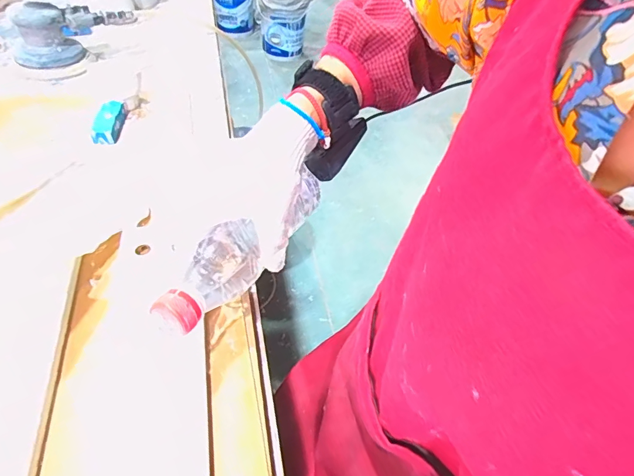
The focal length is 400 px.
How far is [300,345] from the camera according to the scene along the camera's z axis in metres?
1.24

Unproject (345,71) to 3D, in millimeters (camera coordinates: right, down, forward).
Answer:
(24, -138, 330)

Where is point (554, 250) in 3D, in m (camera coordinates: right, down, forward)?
(0.075, 0.004, 0.125)

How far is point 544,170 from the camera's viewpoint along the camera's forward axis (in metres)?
0.13

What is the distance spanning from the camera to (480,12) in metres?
0.21

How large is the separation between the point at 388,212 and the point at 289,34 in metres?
1.51

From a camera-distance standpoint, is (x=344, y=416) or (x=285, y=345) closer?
(x=344, y=416)

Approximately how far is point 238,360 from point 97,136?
345mm

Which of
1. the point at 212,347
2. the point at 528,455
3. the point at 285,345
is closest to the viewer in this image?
the point at 528,455

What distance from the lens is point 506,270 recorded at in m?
0.14

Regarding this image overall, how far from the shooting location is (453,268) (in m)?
0.17

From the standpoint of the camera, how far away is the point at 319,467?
0.39m

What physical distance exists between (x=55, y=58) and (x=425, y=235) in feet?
2.18

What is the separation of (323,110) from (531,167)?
0.706 ft

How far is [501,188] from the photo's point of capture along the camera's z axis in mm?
144

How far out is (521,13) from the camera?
16.9 centimetres

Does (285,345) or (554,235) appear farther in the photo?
(285,345)

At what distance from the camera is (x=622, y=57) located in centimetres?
11.9

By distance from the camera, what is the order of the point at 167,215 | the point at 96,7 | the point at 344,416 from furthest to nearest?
the point at 96,7 → the point at 167,215 → the point at 344,416

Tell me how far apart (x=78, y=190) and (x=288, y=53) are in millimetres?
2460

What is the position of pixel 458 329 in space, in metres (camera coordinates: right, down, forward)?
(0.060, 0.039, 0.168)

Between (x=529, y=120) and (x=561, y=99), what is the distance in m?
0.01

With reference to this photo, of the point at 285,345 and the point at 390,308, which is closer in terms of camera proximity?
the point at 390,308
